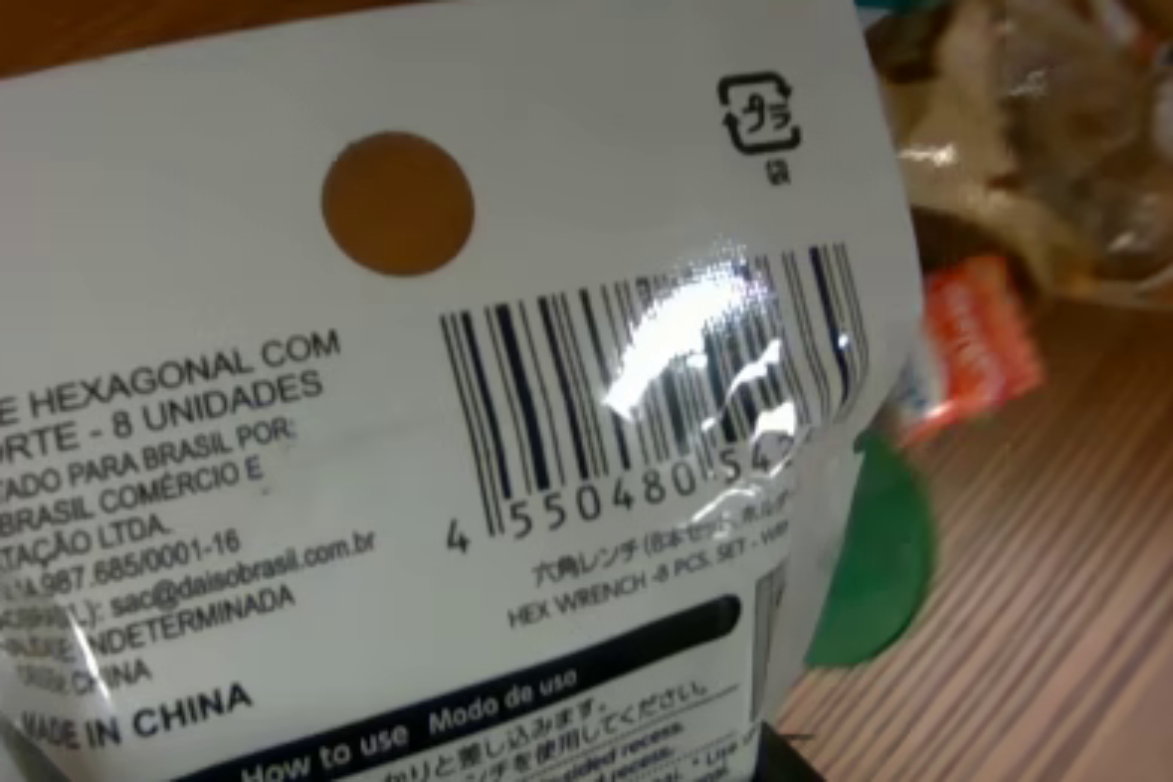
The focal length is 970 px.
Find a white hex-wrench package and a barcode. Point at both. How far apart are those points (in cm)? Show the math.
White hex-wrench package: pixel (320, 443), depth ≈ 6.2 cm
Barcode: pixel (664, 398), depth ≈ 6.7 cm
Gap in the image plane ≈ 2.3 cm
Depth gap = 6.7 − 6.2 = 0.5 cm
Total distance = √(gap in the image plane² + depth gap²) = √(2.3² + 0.5²) = 2.4 cm
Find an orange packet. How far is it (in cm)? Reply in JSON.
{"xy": [977, 347], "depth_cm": 33.9}
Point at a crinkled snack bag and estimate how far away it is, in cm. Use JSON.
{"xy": [1081, 97], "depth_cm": 37.4}
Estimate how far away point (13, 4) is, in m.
0.283
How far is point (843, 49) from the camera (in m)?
0.075
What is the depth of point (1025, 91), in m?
0.364
